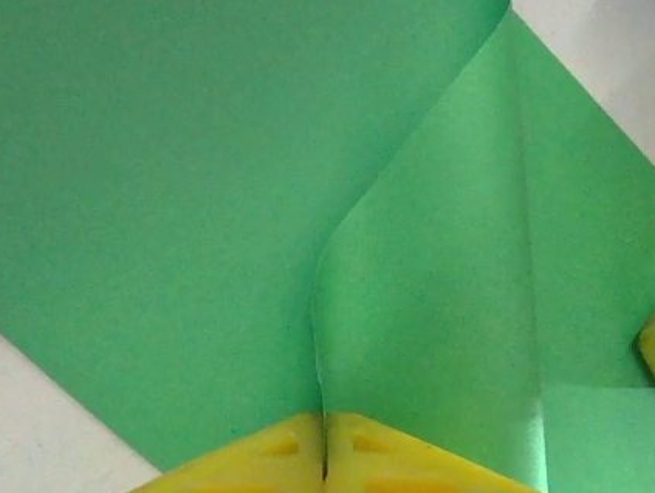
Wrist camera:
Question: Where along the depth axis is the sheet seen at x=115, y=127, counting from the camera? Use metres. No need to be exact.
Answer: 0.09 metres

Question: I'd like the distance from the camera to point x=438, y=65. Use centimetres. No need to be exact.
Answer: 11 centimetres

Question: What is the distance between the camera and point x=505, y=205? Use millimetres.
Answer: 108 millimetres

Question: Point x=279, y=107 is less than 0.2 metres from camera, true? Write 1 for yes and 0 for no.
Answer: 1

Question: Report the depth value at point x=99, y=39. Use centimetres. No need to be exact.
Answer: 9 centimetres

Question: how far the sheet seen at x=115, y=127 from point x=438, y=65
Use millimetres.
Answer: 56 millimetres

